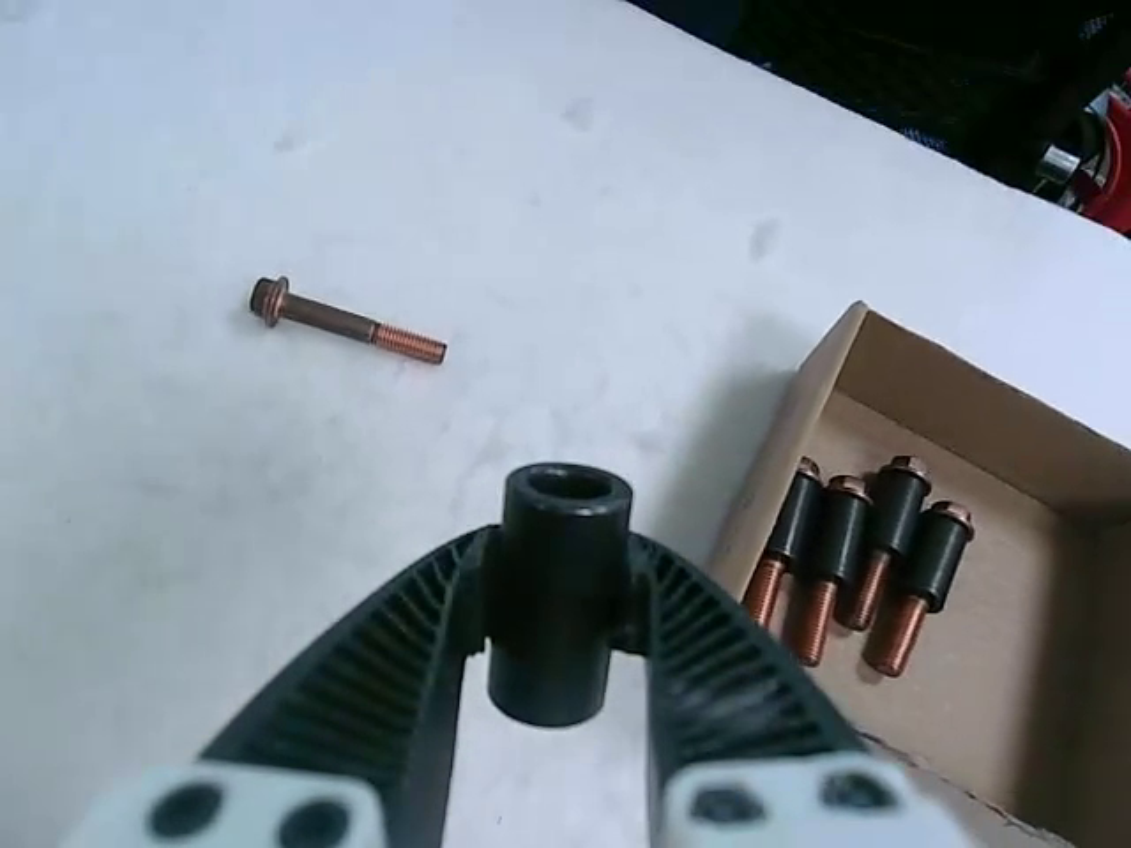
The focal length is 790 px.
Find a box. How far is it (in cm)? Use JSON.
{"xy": [1011, 702], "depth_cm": 29.4}
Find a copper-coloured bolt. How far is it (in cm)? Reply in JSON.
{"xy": [273, 301], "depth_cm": 30.0}
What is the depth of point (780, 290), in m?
0.370
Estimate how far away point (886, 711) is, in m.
0.283
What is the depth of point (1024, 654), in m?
0.305
